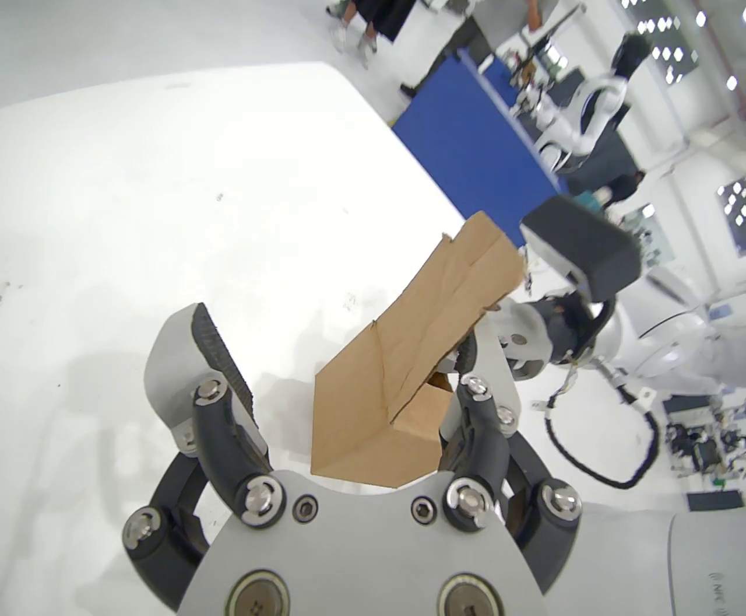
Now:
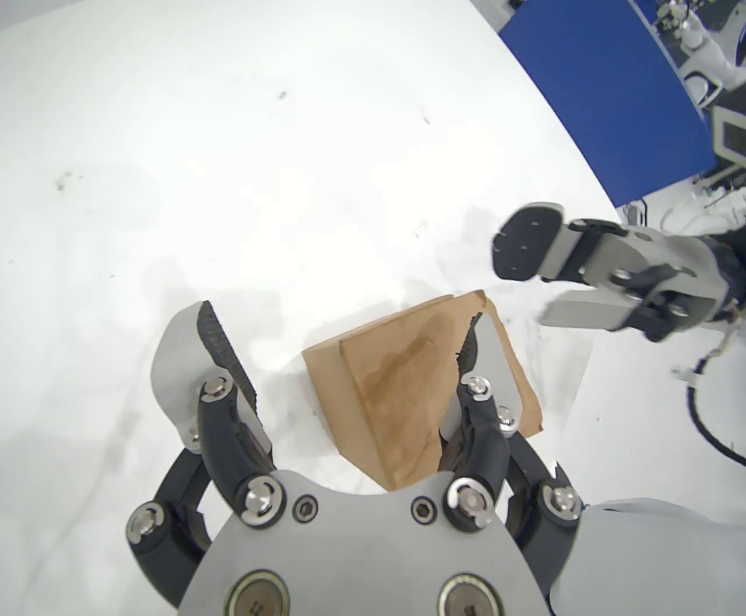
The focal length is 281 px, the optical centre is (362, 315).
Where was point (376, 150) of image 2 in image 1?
[306, 239]
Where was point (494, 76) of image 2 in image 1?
[394, 169]
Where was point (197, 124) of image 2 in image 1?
[140, 227]
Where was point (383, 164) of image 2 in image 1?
[313, 250]
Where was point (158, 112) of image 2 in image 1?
[100, 218]
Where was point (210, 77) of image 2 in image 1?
[151, 183]
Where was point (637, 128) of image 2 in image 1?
[507, 196]
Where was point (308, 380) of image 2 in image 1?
hidden
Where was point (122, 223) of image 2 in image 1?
[67, 330]
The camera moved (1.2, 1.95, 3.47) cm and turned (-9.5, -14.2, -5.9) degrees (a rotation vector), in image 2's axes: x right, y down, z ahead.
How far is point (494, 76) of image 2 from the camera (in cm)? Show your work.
In image 1: (394, 169)
Lens distortion: too large to triangulate
Depth ≈ 38.3 cm
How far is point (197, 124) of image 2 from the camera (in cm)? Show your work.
In image 1: (140, 227)
Lens distortion: too large to triangulate
Depth ≈ 19.7 cm
